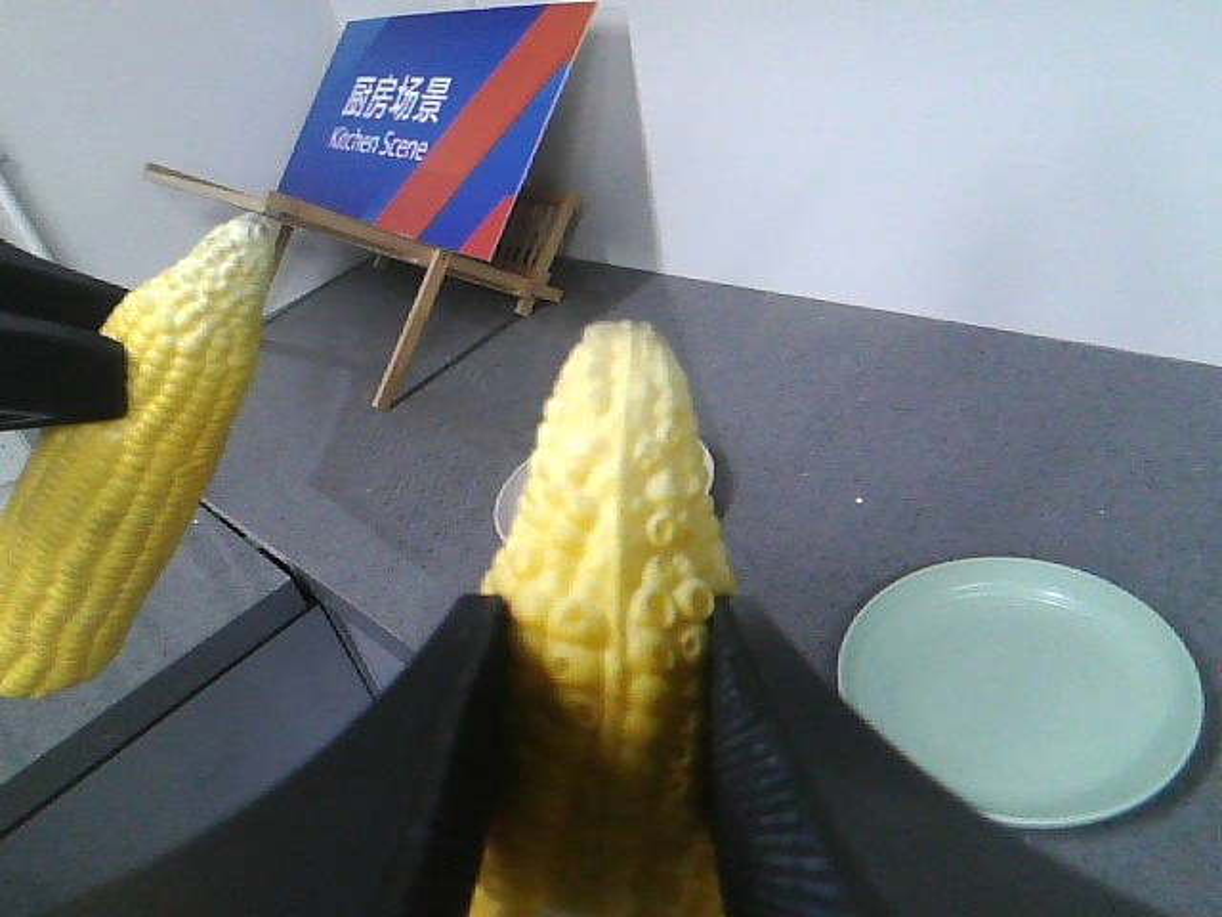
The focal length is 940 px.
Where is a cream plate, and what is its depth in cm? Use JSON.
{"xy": [1020, 677], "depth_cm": 59.3}
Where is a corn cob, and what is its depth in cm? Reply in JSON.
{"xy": [107, 491], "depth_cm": 27.0}
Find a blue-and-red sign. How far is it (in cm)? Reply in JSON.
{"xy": [434, 104], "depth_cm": 117.0}
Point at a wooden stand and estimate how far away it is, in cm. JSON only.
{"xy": [520, 272], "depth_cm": 124.9}
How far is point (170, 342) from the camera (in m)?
0.26
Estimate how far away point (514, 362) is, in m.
1.14
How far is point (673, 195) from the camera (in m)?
1.15
